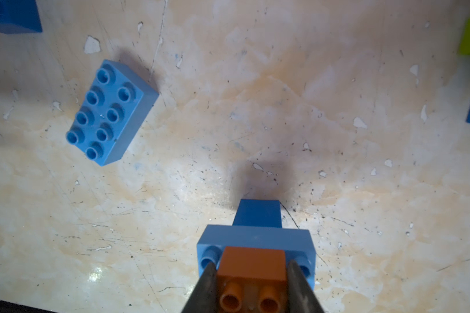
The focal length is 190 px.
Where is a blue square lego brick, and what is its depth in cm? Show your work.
Pixel: (119, 99)
Endpoints: (85, 153), (134, 72)
Apparent size = √((134 − 85)² + (153 − 72)²) = 95 px
Real size ≈ 6.3 cm
Depth = focal length × real size / apparent size = 190 × 6.3 / 95 = 12.6 cm
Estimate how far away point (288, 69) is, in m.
0.133
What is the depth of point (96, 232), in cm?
18.3
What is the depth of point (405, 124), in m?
0.134
